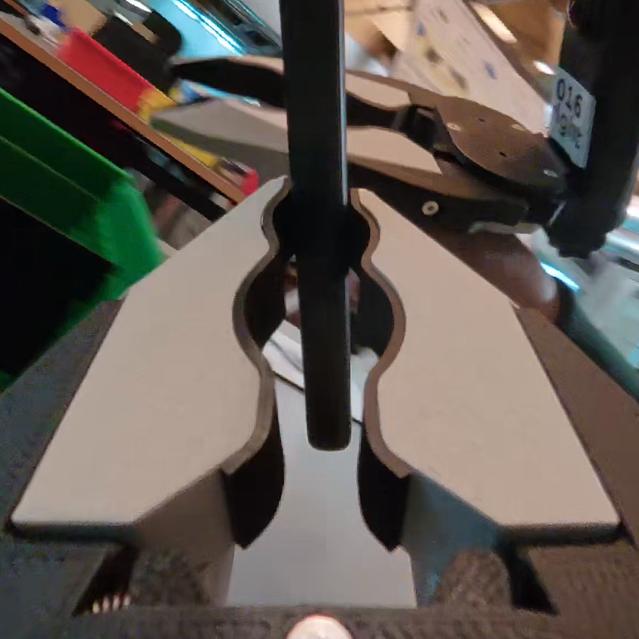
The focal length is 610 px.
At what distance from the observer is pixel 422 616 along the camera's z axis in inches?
2.23

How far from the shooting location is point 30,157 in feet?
1.26

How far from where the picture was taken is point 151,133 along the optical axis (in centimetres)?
174.2

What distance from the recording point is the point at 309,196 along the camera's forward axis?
11.8 centimetres

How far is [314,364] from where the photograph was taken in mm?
140

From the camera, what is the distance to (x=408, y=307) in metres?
0.10

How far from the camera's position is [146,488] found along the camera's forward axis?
0.07 metres

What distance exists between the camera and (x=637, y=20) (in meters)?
0.19

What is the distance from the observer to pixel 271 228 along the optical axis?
0.11 metres
